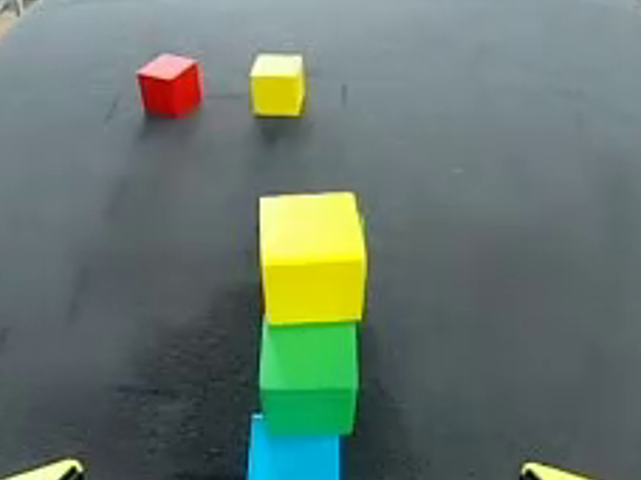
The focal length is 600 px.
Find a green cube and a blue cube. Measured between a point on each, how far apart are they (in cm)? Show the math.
Green cube: at (306, 362), depth: about 18.5 cm
Blue cube: at (292, 470), depth: about 18.8 cm
Offset in the image plane: about 3.7 cm
Depth offset = 18.8 - 18.5 = 0.3 cm
Distance = sqrt(offset in the image plane^2 + depth offset^2) = sqrt(3.7^2 + 0.3^2) = 3.7 cm
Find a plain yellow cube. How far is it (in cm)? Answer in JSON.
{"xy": [275, 72], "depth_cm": 37.0}
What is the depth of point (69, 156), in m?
0.366
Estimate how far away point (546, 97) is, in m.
0.406
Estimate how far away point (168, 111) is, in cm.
39.0
